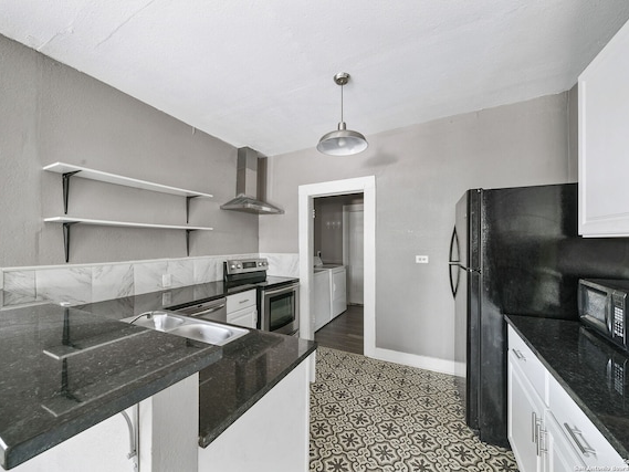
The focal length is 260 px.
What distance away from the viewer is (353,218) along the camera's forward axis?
18.6 feet

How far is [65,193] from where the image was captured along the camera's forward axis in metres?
1.87

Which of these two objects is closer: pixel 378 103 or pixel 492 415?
pixel 492 415

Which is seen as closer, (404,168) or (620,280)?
(620,280)

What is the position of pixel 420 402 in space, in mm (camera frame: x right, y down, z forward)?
(862, 1356, 2141)

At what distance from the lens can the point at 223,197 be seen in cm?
319

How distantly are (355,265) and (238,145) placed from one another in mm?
3402

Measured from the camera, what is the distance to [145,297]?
2.18m

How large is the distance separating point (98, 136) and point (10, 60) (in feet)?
1.85

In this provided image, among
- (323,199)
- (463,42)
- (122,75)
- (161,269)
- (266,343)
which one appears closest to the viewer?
(266,343)

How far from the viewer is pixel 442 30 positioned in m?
1.57

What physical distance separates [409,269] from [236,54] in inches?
95.7

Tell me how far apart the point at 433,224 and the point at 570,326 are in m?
1.41

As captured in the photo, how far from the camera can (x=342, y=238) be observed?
558cm

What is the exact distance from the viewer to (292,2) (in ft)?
4.59

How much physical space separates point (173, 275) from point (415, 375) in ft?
8.40

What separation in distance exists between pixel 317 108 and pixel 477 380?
2501 mm

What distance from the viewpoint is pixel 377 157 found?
9.81 ft

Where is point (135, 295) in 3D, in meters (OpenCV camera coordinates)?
(-1.53, 0.51, 2.25)

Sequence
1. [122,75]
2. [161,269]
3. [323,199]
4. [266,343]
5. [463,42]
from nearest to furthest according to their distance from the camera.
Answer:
[266,343]
[463,42]
[122,75]
[161,269]
[323,199]

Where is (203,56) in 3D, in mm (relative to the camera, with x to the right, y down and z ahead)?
(-751, -1216, 1791)

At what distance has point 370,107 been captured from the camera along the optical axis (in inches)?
96.5

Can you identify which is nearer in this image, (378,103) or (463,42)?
(463,42)
